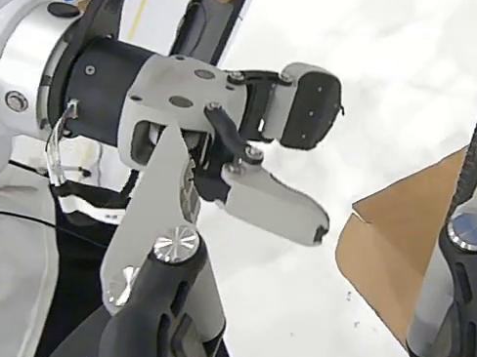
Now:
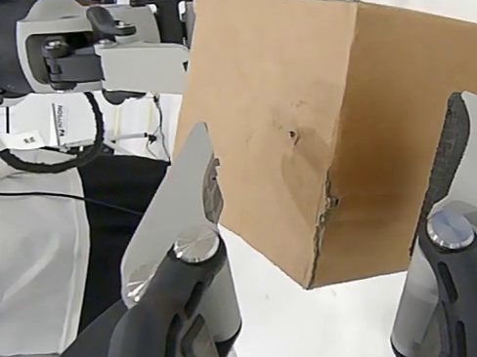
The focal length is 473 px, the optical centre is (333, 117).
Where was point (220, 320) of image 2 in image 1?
on the gripper
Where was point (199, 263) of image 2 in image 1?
on the gripper
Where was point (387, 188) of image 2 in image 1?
out of view
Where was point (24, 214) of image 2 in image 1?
out of view
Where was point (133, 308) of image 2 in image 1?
on the gripper
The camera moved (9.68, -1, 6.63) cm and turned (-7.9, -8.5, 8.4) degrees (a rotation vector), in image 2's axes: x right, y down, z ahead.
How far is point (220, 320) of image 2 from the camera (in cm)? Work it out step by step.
Match in image 1: it moves with the camera, so can't triangulate
Depth by eye ≈ 8.5 cm
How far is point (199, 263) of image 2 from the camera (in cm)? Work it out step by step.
Match in image 1: it moves with the camera, so can't triangulate
Depth by eye ≈ 8.6 cm
